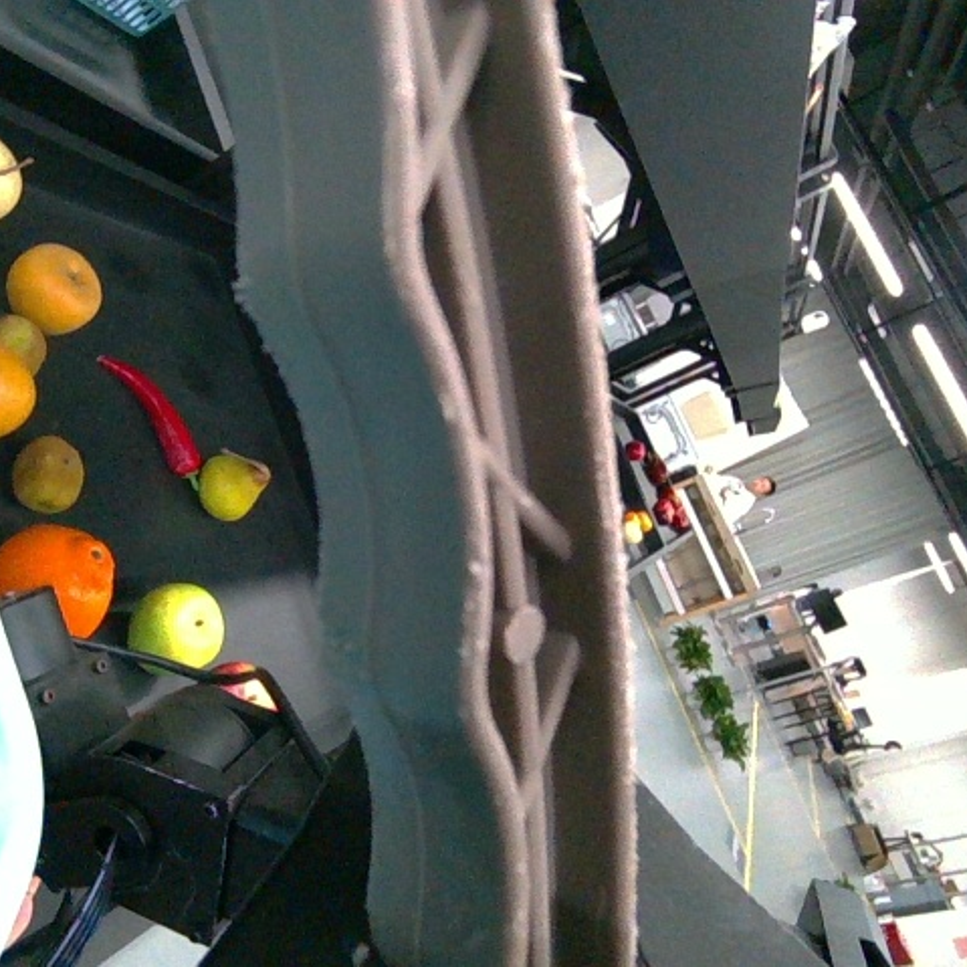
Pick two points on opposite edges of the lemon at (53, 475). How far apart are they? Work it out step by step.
Physical span ≈ 5.4 cm
Edges: (13, 475), (83, 475)
Apparent span = 83 - 13 = 70 px
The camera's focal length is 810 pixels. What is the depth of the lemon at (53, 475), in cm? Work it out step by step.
Depth = focal length · physical span / apparent span = 810 · 5.4 / 70 = 62.5 cm
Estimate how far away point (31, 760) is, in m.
0.22
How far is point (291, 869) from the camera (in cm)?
6.4
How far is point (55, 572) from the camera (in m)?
0.58
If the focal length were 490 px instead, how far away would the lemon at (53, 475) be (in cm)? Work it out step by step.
Depth = focal length · physical span / apparent span = 490 · 5.4 / 70 = 37.8 cm
